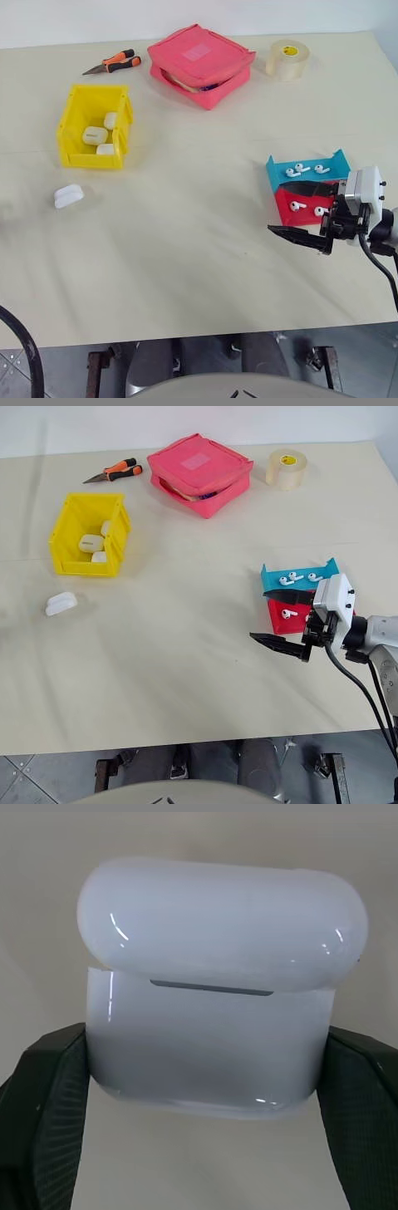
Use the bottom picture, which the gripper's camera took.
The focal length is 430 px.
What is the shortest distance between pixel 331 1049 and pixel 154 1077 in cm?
3.5

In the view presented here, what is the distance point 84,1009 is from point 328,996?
5.5cm

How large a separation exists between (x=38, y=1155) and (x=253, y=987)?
0.044 meters

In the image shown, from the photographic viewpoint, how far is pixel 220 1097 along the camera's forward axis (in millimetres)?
86

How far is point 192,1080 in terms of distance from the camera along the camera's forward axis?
8.5 centimetres

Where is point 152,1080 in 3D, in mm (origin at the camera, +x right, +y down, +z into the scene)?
(-9, 14, 86)

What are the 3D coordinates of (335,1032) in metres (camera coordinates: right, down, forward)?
(0.028, 0.004, 0.090)

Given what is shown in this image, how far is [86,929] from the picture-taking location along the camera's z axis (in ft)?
0.242

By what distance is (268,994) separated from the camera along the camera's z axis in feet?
0.266

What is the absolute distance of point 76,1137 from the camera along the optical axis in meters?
0.080

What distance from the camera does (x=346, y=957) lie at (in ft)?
0.238

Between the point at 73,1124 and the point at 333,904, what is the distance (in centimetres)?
5.9

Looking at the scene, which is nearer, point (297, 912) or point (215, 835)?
point (297, 912)

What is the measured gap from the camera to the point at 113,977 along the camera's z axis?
0.271 ft

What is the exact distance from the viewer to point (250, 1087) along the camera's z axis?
8.5cm

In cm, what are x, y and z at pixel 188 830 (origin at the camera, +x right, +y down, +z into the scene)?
(-0.2, -4.1, 9.7)

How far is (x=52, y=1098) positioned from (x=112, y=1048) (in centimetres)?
2.0

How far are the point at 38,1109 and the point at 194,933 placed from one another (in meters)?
0.037

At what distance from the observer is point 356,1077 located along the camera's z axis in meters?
0.077
